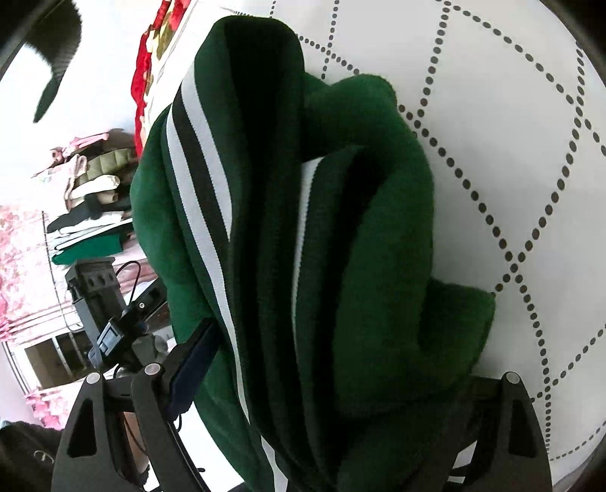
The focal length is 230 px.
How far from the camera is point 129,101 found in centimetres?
92.9

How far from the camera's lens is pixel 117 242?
1185 mm

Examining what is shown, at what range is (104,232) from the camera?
111.4 cm
